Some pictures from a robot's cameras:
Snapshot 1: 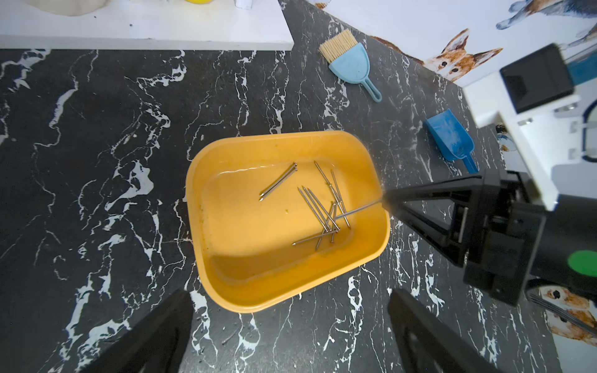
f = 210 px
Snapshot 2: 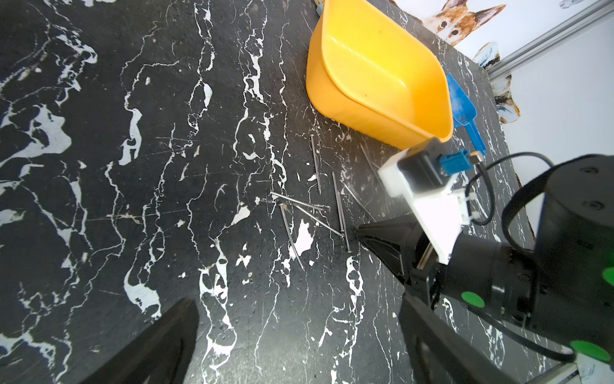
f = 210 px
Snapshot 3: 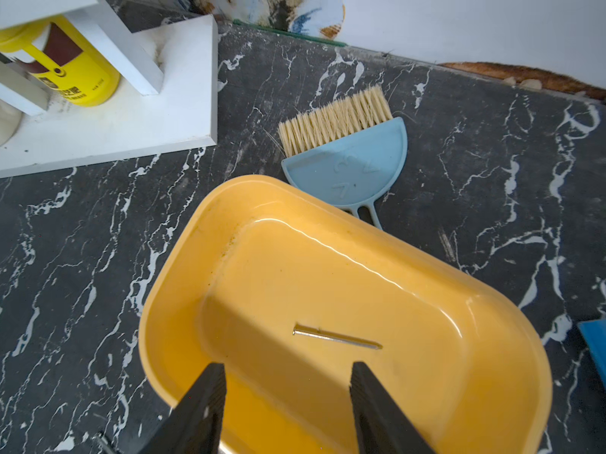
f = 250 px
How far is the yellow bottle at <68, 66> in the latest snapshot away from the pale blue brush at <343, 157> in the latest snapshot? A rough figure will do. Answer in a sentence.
They're about 11 inches apart.

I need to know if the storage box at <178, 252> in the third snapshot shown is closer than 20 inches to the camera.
Yep

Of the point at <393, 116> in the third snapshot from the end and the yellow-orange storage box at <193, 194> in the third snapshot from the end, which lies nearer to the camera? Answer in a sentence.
The yellow-orange storage box at <193, 194> in the third snapshot from the end sits closer.

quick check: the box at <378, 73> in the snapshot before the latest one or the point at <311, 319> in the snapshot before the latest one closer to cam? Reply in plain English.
the point at <311, 319> in the snapshot before the latest one

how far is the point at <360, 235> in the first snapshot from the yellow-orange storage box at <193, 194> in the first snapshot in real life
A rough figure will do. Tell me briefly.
approx 9 inches

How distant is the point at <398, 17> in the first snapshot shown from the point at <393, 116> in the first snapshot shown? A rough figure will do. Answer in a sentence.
The distance is about 9 inches.

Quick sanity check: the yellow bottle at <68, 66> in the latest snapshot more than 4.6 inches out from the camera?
Yep

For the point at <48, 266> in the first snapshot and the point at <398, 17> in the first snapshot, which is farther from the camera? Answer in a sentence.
The more distant is the point at <398, 17> in the first snapshot.

